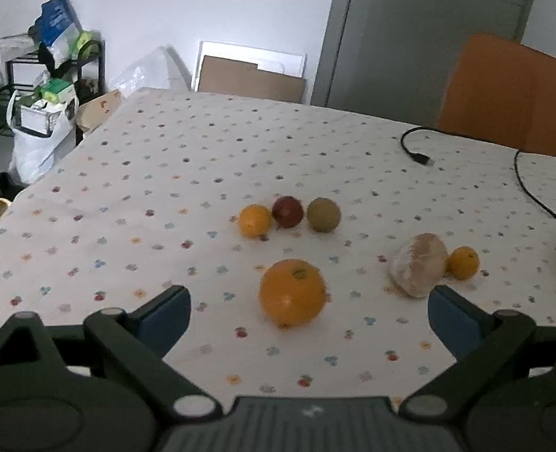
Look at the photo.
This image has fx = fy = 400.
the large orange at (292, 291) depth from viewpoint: 22.2 cm.
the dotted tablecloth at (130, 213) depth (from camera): 29.7 cm.
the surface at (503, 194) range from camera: 41.5 cm.
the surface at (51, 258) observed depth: 24.4 cm.
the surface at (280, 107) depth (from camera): 51.3 cm.
